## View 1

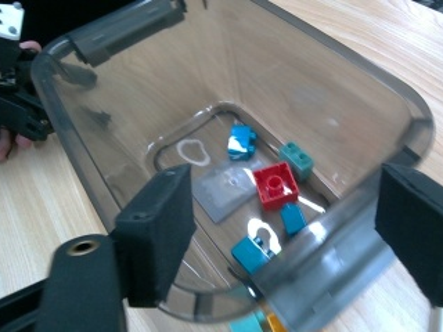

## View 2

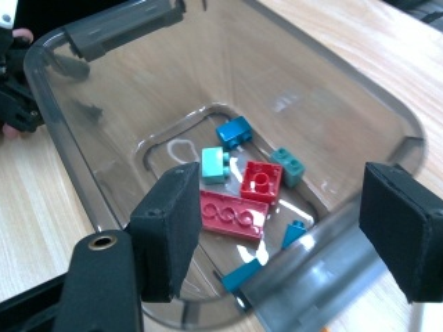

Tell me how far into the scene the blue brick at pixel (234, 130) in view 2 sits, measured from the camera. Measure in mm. The blue brick at pixel (234, 130) in view 2 sits about 297mm away.
